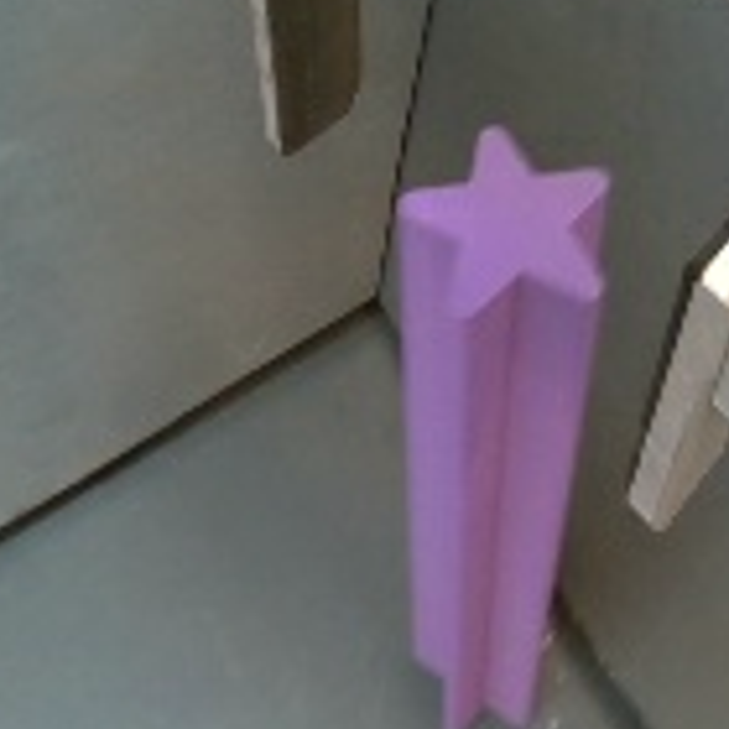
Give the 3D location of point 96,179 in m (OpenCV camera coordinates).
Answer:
(-0.100, -0.051, 0.315)

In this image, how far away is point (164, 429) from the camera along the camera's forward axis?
1.098ft

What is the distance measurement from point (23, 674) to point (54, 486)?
5.4 centimetres

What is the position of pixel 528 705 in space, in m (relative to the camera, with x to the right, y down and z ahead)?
(0.053, 0.082, 0.254)

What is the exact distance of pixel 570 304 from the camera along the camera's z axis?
0.509 ft

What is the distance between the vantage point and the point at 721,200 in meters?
0.258

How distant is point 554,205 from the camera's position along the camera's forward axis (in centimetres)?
16.5

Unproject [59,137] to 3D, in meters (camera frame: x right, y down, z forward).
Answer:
(-0.111, -0.062, 0.310)

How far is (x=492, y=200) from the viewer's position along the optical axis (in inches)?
6.58

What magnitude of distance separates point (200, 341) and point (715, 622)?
20.5cm

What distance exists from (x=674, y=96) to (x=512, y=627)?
14.7 centimetres

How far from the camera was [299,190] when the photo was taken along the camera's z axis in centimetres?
34.2

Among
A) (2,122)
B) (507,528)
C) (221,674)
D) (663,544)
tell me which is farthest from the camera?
(2,122)

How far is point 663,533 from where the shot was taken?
0.831 feet

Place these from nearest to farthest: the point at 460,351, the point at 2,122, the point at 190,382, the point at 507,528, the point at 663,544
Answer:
the point at 460,351 < the point at 507,528 < the point at 663,544 < the point at 2,122 < the point at 190,382

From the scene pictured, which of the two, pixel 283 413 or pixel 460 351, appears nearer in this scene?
pixel 460 351

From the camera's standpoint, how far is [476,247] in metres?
0.160

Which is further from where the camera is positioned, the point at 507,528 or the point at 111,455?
the point at 111,455

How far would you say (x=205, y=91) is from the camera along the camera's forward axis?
1.073ft

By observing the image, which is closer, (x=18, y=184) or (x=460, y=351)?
(x=460, y=351)

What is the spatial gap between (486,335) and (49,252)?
0.679 feet

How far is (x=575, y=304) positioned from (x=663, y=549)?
0.408 ft

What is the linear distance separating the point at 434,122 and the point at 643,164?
3.87 inches
